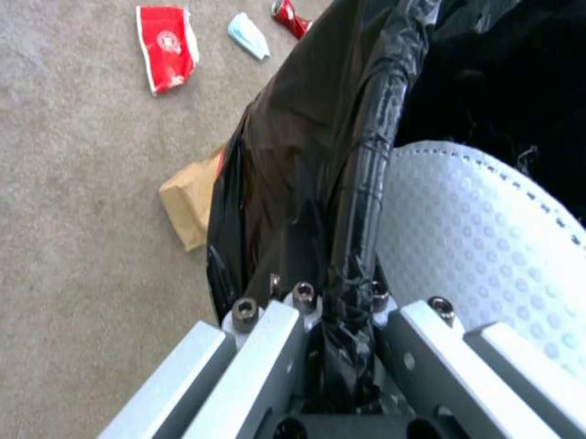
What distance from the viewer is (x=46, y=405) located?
326 mm

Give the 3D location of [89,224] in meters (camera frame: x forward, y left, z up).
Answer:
(0.411, 0.281, -0.006)

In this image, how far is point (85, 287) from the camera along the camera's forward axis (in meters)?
0.382

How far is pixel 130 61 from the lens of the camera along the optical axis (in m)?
0.537

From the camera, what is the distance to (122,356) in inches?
14.86

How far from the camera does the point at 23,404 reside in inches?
12.50

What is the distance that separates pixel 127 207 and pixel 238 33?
43.6cm

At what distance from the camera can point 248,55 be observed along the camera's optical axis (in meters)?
0.720

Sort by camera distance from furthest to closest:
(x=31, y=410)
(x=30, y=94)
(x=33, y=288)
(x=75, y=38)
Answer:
(x=75, y=38) > (x=30, y=94) > (x=33, y=288) > (x=31, y=410)

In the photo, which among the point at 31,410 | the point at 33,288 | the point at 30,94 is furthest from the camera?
the point at 30,94

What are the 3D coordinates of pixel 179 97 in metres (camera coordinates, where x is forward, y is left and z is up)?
(0.567, 0.216, 0.173)

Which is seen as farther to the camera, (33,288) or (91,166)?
(91,166)

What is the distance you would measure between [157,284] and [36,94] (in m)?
0.276

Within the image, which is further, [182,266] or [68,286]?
[182,266]

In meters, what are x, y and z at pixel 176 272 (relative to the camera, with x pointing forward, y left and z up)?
(0.450, 0.175, -0.061)

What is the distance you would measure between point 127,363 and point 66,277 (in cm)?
11.3

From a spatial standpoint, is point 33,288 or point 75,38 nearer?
point 33,288

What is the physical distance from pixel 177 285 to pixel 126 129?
21.4cm

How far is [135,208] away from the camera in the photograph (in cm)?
45.0

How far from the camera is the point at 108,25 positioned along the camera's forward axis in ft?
1.774

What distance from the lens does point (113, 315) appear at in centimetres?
38.8

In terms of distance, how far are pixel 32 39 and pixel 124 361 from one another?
40.5 cm

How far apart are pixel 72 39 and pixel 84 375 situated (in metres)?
0.411
